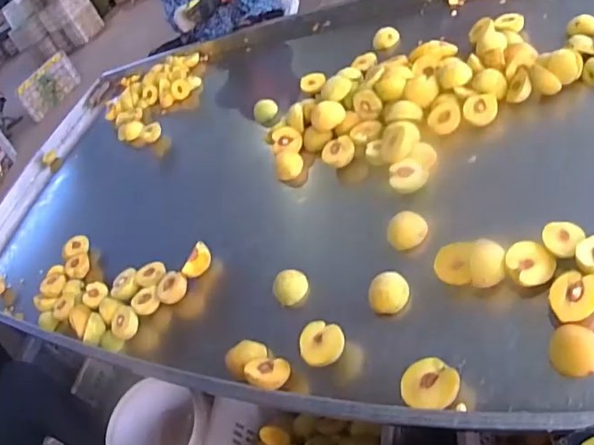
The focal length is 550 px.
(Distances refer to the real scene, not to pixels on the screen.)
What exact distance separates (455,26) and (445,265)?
2.333 feet

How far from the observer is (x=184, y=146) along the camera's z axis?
1438 mm

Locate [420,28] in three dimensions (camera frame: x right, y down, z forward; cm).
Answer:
(29.5, -47.6, 126.1)

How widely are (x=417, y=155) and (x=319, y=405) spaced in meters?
0.458

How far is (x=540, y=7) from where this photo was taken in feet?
3.476

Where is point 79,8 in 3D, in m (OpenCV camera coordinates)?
(-2.178, -1.869, 4.656)

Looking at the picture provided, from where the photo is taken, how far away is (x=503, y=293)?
0.695 metres

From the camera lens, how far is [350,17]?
143.6 centimetres

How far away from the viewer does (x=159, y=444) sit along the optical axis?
111.6 cm

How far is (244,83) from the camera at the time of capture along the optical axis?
1.525 m

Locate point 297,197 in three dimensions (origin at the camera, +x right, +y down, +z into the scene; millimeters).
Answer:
(1, -47, 1051)

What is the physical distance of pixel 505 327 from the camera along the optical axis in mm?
670

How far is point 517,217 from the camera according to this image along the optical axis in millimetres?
728

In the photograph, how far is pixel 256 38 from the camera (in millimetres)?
1663
